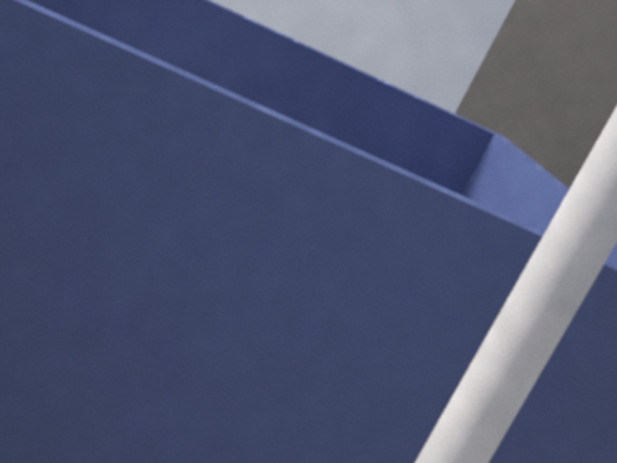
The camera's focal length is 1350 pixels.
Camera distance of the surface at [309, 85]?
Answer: Maybe 69.4 centimeters.
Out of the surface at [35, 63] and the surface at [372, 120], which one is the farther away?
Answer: It's the surface at [372, 120].
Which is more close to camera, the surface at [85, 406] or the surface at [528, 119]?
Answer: The surface at [85, 406] is in front.
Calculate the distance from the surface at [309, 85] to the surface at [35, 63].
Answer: I'd say 29.1 centimeters.
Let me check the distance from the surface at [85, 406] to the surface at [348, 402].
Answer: It comes to 9.1 centimeters.
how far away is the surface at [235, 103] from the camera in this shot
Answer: 43.2 centimeters, roughly.
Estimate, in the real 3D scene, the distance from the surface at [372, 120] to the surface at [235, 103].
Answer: Around 28.0 centimeters.
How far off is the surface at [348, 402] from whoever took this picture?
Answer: Its depth is about 47.4 centimeters.
